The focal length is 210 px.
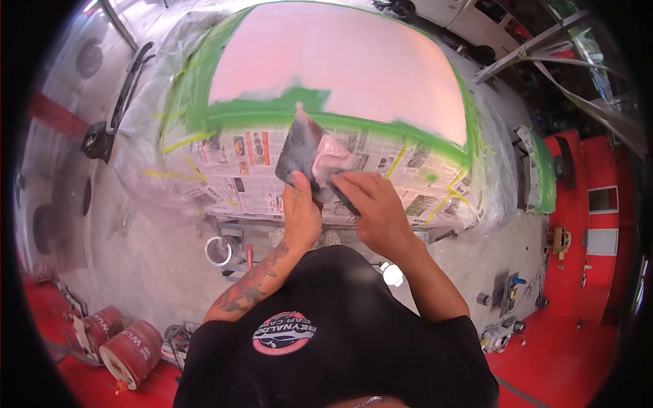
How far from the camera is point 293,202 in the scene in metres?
0.276

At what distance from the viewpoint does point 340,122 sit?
2.527 feet

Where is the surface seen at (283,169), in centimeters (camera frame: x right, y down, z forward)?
(-6.2, -4.9, 26.0)

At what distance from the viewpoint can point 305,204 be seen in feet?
0.888

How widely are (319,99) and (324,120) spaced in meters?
0.091

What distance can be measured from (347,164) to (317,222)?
0.116 meters

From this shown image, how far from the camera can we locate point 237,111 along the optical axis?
0.705 metres

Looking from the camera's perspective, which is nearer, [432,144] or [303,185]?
[303,185]

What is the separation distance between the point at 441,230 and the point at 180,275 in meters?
2.766

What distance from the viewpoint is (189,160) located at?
805 mm

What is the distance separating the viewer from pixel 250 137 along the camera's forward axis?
750 millimetres

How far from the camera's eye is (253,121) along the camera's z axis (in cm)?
72.1

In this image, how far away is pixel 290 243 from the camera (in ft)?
0.966

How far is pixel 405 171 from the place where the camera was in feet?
3.187

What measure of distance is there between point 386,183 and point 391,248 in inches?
3.69

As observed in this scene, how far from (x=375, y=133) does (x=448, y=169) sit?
46.3cm

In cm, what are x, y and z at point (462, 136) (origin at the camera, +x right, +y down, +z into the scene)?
(72.7, -40.4, 96.1)

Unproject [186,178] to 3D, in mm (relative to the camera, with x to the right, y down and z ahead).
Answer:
(-766, -155, 905)

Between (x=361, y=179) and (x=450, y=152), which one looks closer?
(x=361, y=179)

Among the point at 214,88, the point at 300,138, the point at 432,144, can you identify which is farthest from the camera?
the point at 432,144

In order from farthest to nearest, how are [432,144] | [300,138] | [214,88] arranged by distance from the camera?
[432,144] → [214,88] → [300,138]

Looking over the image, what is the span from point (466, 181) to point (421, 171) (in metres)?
0.340

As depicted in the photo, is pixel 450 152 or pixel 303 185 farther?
pixel 450 152
